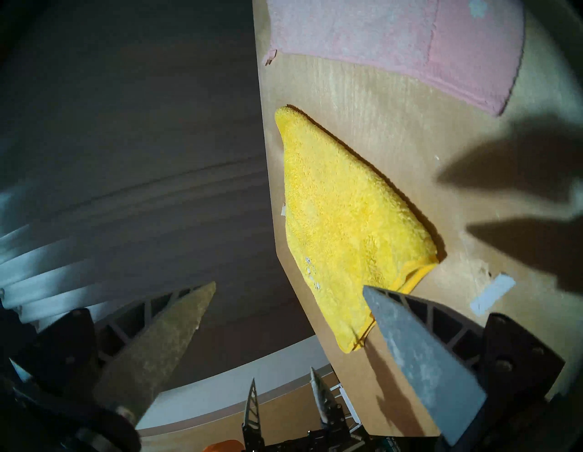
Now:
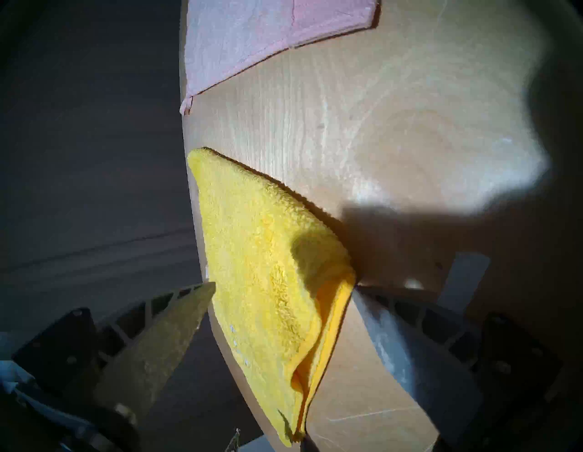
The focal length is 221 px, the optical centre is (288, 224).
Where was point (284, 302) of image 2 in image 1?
[374, 261]
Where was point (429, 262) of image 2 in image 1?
[484, 270]
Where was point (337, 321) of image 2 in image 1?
[414, 282]
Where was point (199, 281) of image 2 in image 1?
[257, 206]
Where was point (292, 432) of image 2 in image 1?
[355, 342]
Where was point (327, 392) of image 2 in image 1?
hidden
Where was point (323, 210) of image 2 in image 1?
[421, 212]
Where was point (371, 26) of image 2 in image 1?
[495, 114]
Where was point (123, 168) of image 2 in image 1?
[185, 102]
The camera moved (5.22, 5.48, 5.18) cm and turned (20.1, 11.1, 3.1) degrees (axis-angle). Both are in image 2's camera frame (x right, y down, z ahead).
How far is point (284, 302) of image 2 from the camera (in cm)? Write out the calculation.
Same point in image 1: (374, 261)
Lens distortion: small
Without the rotation = (374, 261) rotated by (-20.1, -11.1, -3.1) degrees = (339, 340)
Shift in x = 339 - 284 = 55 px
Pixels from centre = 339 - 288 = 51 px
Depth = (focal length * move right - pixels from centre * move ahead) / shift = (221 * 5.22 - 51 * 5.18) / 55 = (1153.62 - 264.18) / 55 = 889.44 / 55 = 16.2 cm
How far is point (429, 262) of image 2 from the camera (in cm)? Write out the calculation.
Same point in image 1: (484, 270)
Lens distortion: too large to triangulate
Depth: about 7.9 cm
